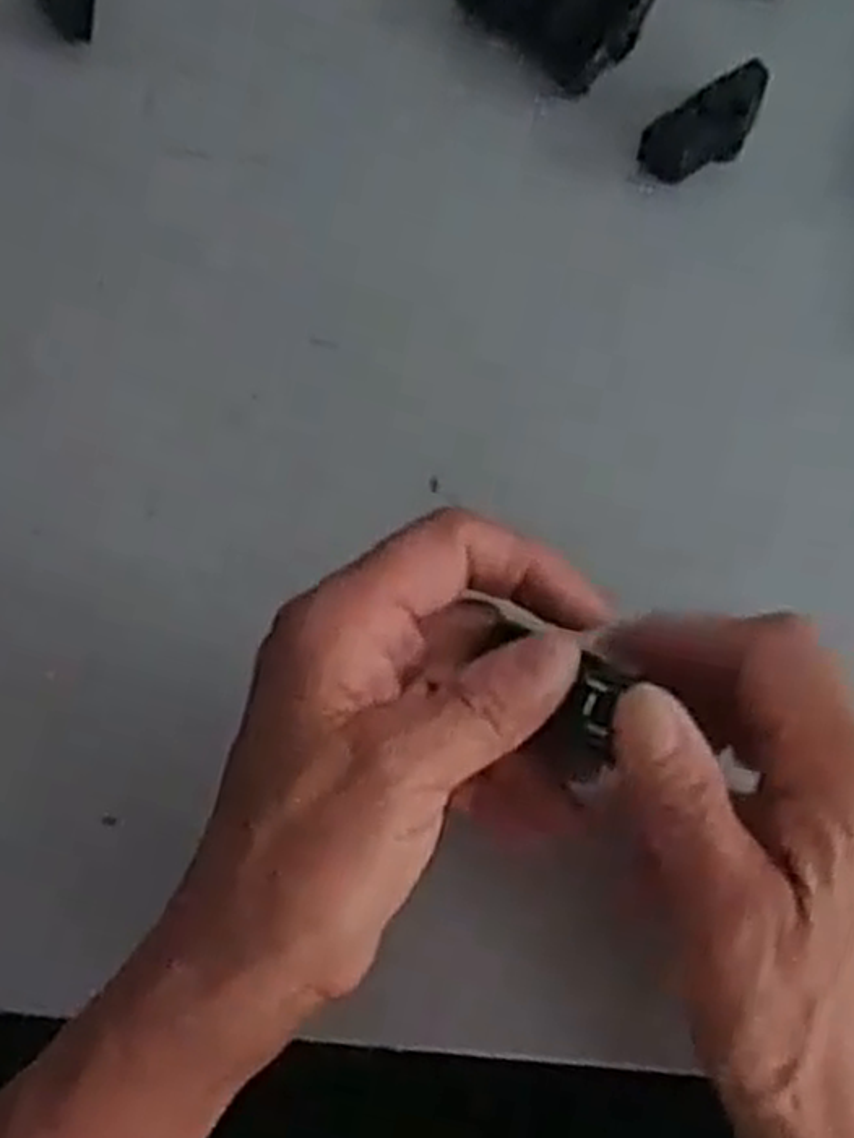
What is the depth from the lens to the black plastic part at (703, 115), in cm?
41.3
